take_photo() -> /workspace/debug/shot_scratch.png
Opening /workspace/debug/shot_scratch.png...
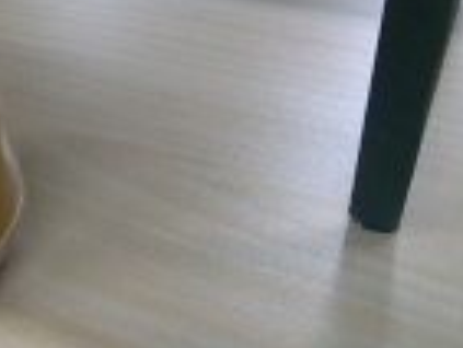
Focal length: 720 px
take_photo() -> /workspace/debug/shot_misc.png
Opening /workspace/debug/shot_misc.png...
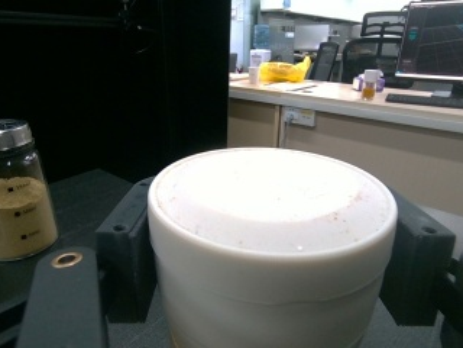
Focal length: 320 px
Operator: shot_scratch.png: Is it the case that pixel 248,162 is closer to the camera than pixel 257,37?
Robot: yes
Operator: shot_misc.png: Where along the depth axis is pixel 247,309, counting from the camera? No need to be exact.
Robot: 6 centimetres
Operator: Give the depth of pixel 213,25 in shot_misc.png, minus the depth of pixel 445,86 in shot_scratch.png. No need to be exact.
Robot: 110 centimetres
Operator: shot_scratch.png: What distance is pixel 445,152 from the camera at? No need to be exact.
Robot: 18 centimetres
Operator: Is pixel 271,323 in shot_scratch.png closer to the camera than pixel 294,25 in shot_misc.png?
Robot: yes
